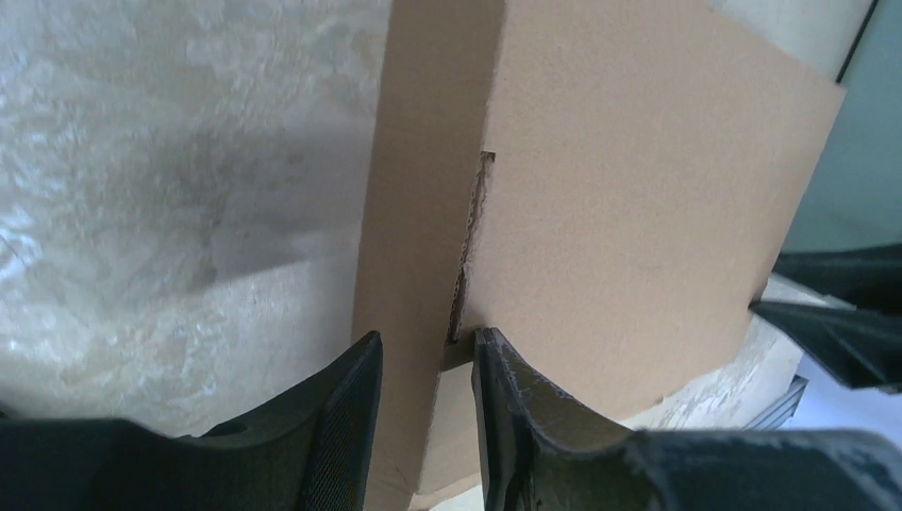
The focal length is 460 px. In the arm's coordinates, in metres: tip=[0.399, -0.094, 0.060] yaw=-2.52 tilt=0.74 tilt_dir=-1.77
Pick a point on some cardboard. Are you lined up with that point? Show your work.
Cardboard: pixel (602, 130)
Going straight down, the gripper lands at: (433, 334)
Offset right in the picture ≈ 0.057 m
Offset up in the picture ≈ 0.062 m
Picture right, in the arm's axes = (cos(yaw), sin(yaw)) = (cos(-2.52), sin(-2.52)) = (-0.813, -0.582)
Picture up, in the arm's axes = (-sin(yaw), cos(yaw)) = (0.582, -0.813)
Move = offset right × picture right + offset up × picture up = 0.057 × (-0.813, -0.582) + 0.062 × (0.582, -0.813) = (-0.010, -0.084) m
New position = tip + move = (0.399, -0.094) + (-0.010, -0.084) = (0.389, -0.178) m
Distance to move = √((-0.010)² + (-0.084)²) = 0.085 m
Lined up (within 0.02 m)? 0.085 ≥ 0.02, so no
